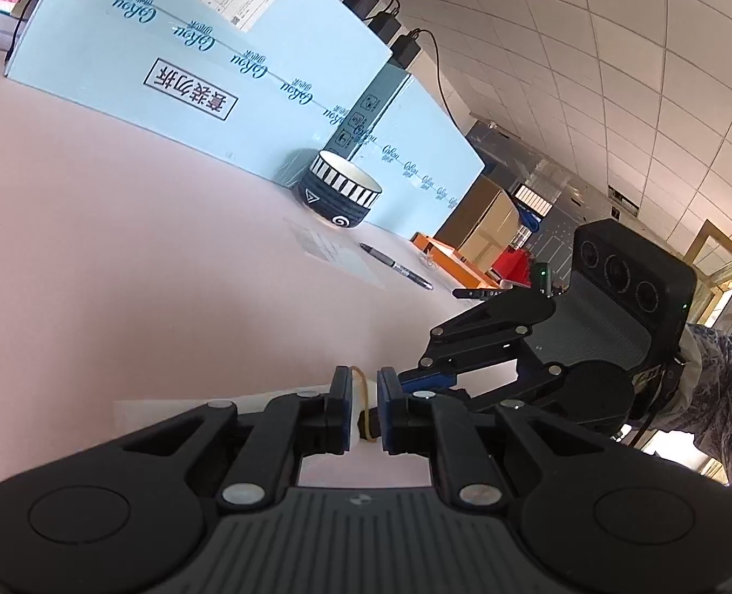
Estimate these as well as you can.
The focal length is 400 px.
From point 122,254, how far is point 591,321? [centimetres]
28.4 centimeters
Distance, point 452,243 to point 439,284? [centimetres]
58.9 centimeters
depth from camera for point 237,4
[centimetres]
37.5 centimeters
Which object lies further away from the lens, point 460,356 or point 439,284?
point 439,284
distance from point 298,137 to point 237,4? [centimetres]
23.1 centimeters
what is distance of point 122,254 to the camera
[centimetres]
19.9 centimeters
Range to point 298,137? [centimetres]
57.0 centimeters
